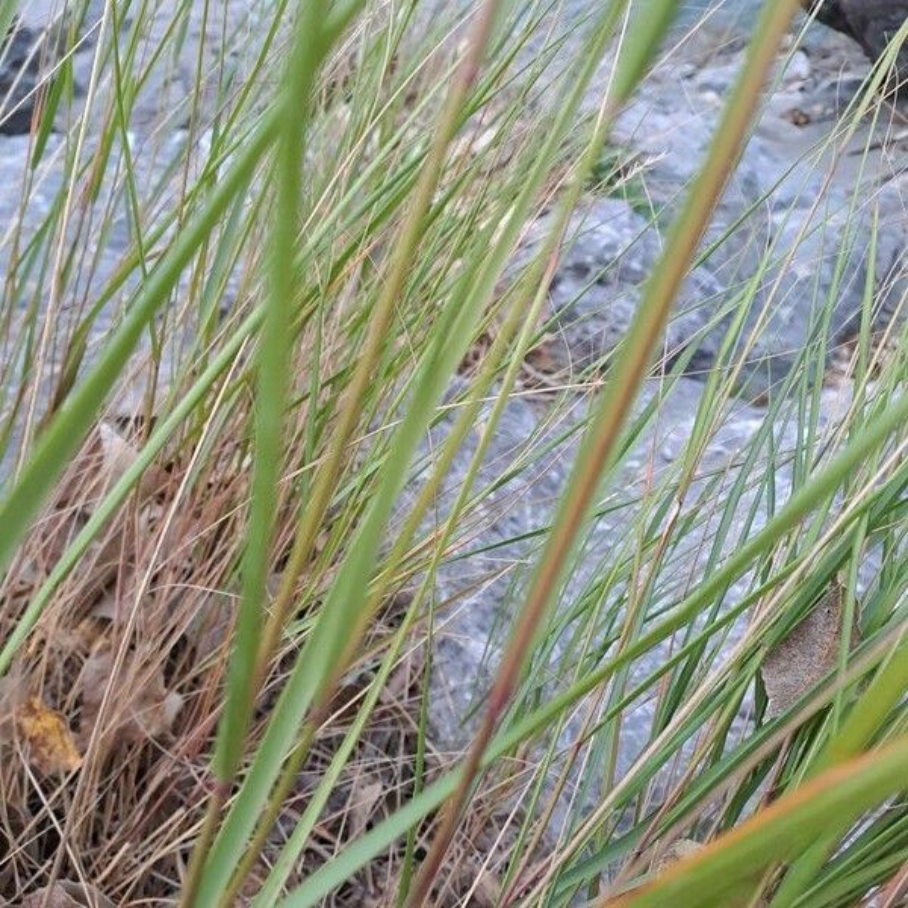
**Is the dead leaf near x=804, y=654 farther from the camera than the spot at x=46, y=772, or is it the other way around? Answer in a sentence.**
Given the dead leaf near x=804, y=654 and the spot at x=46, y=772, the farther one from the lens is the spot at x=46, y=772.

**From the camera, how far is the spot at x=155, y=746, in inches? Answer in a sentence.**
The distance between the lens and the spot at x=155, y=746 is 33.4 inches.

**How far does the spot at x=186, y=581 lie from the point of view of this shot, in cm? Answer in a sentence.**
The distance between the lens and the spot at x=186, y=581 is 87.3 centimeters.

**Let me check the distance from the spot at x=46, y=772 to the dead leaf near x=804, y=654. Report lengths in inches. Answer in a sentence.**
The actual distance between the spot at x=46, y=772 and the dead leaf near x=804, y=654 is close to 14.6 inches.

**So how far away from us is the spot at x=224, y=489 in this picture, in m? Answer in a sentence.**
In this image, the depth of the spot at x=224, y=489 is roughly 0.864 meters.

